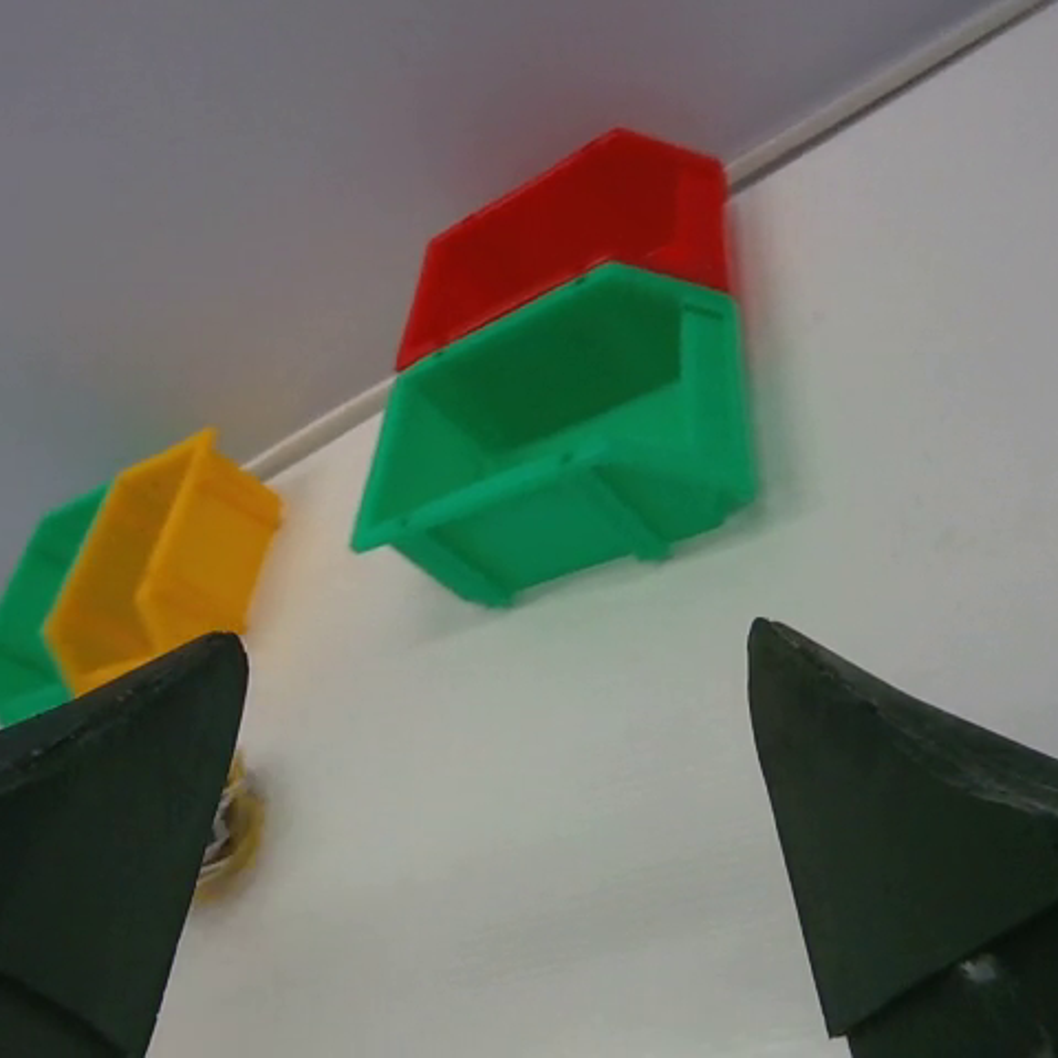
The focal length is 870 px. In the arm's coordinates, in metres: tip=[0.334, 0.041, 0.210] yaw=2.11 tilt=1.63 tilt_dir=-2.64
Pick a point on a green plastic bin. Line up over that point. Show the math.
Green plastic bin: at (600, 468)
Where the gripper would land: (901, 950)
Offset right in the image ≈ -0.040 m
Offset up in the image ≈ 0.172 m
Image right, in the arm's axes = (cos(yaw), sin(yaw)) = (cos(2.11), sin(2.11)) = (-0.513, 0.858)
Image up, in the arm's axes = (-sin(yaw), cos(yaw)) = (-0.858, -0.513)
Move = offset right × image right + offset up × image up = -0.040 × (-0.513, 0.858) + 0.172 × (-0.858, -0.513) = (-0.127, -0.123) m
Target = tip + move = (0.334, 0.041) + (-0.127, -0.123) = (0.207, -0.082) m
Length of the move = √((-0.127)² + (-0.123)²) = 0.177 m
Lined up before the move (within 0.02 m)? 0.177 ≥ 0.02, so no
